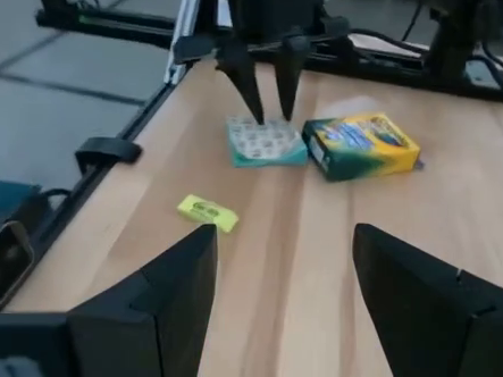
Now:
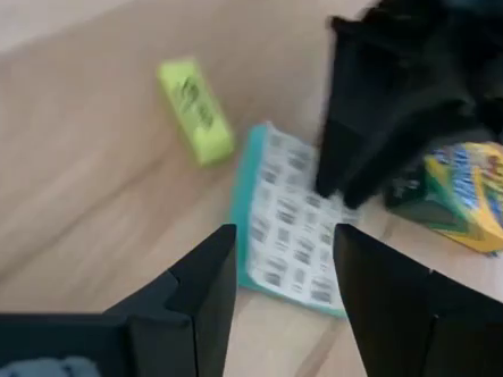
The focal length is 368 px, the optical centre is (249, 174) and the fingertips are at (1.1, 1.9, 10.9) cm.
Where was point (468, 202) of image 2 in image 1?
[367, 147]
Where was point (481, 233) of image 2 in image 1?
[390, 157]
